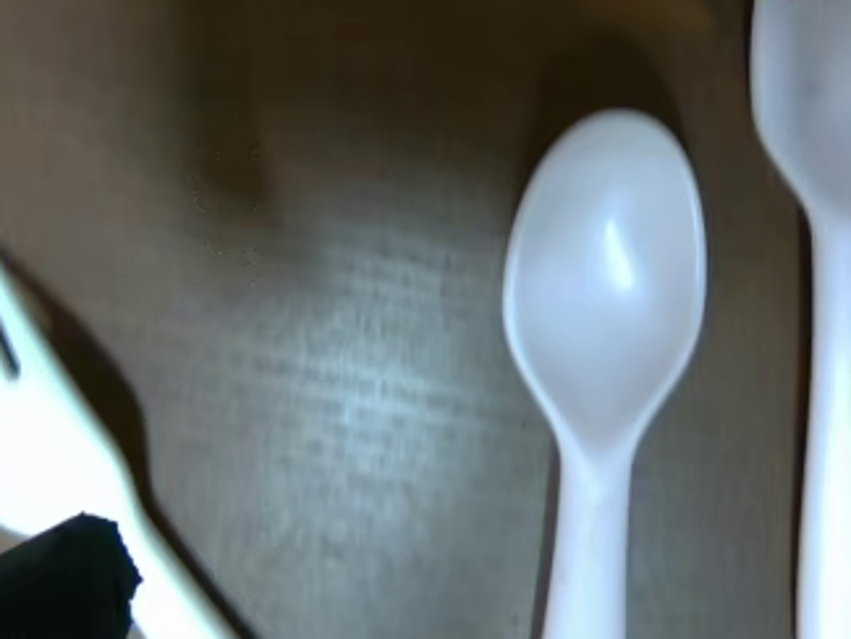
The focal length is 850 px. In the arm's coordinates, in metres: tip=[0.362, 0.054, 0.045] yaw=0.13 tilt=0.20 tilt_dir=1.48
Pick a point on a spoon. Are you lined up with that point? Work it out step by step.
Spoon: at (606, 268)
Where the gripper would land: (498, 372)
Offset right in the image ≈ 0.017 m
Offset up in the image ≈ 0.021 m
Image right, in the arm's axes = (cos(yaw), sin(yaw)) = (cos(0.13), sin(0.13)) = (0.992, 0.130)
Image up, in the arm's axes = (-sin(yaw), cos(yaw)) = (-0.130, 0.992)
Move = offset right × image right + offset up × image up = 0.017 × (0.992, 0.130) + 0.021 × (-0.130, 0.992) = (0.014, 0.023) m
Goal = tip + move = (0.362, 0.054) + (0.014, 0.023) = (0.376, 0.077) m
Length of the move = √(0.014² + 0.023²) = 0.027 m
Lined up (within 0.02 m)? 0.027 ≥ 0.02, so no
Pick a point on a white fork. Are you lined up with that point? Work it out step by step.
White fork: at (833, 32)
Where the gripper would land: (498, 372)
Offset right in the image ≈ 0.052 m
Offset up in the image ≈ 0.059 m
Image right, in the arm's axes = (cos(yaw), sin(yaw)) = (cos(0.13), sin(0.13)) = (0.992, 0.130)
Image up, in the arm's axes = (-sin(yaw), cos(yaw)) = (-0.130, 0.992)
Move = offset right × image right + offset up × image up = 0.052 × (0.992, 0.130) + 0.059 × (-0.130, 0.992) = (0.044, 0.065) m
Goal = tip + move = (0.362, 0.054) + (0.044, 0.065) = (0.406, 0.119) m
Length of the move = √(0.044² + 0.065²) = 0.078 m
Lined up (within 0.02 m)? 0.078 ≥ 0.02, so no
